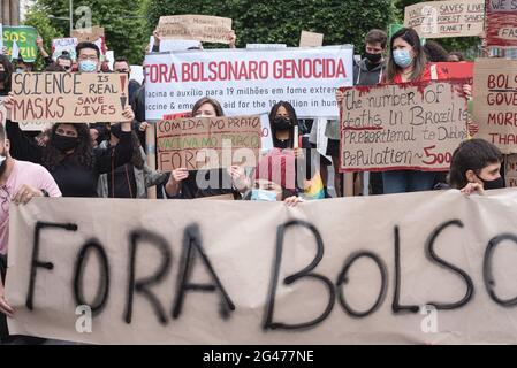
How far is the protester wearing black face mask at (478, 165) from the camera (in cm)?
547.7
